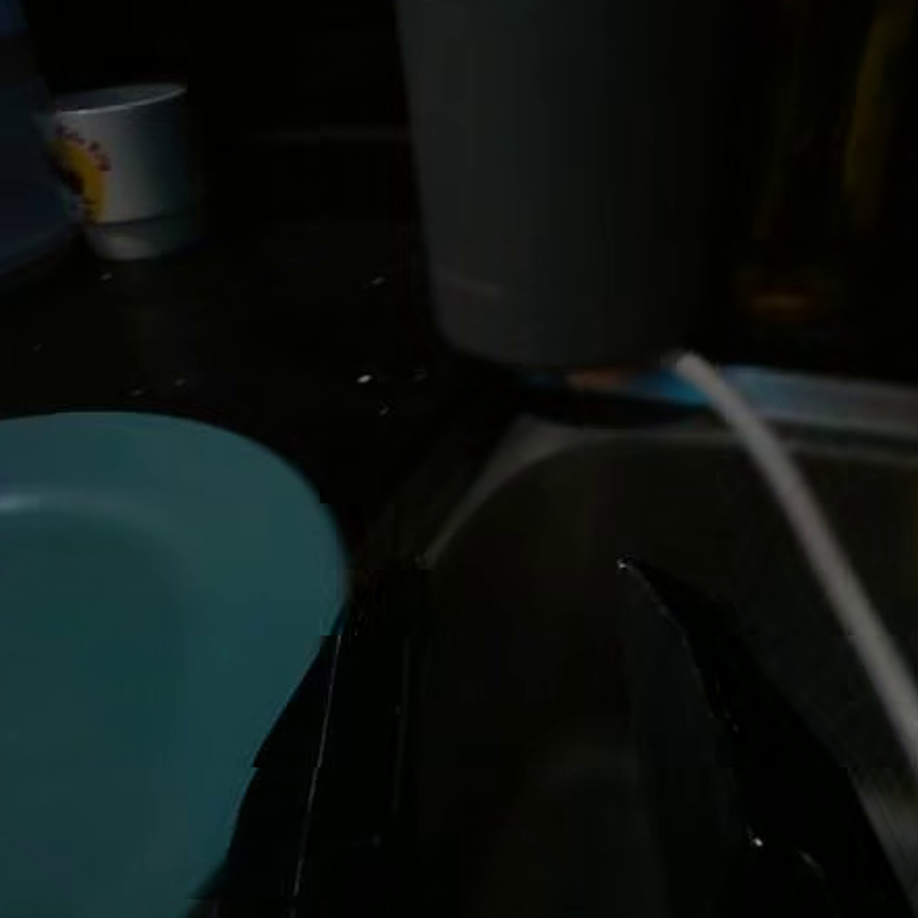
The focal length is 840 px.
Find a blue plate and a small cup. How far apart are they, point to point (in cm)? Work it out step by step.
Blue plate: at (69, 613), depth ≈ 21.8 cm
Small cup: at (118, 139), depth ≈ 42.8 cm
Difference in the image plane ≈ 21.6 cm
Depth difference = 42.8 - 21.8 = 21.0 cm
Total distance = √(difference in the image plane² + depth difference²) = √(21.6² + 21.0²) = 30.1 cm
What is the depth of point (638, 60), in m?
0.25
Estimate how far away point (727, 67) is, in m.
0.27
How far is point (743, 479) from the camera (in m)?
0.31
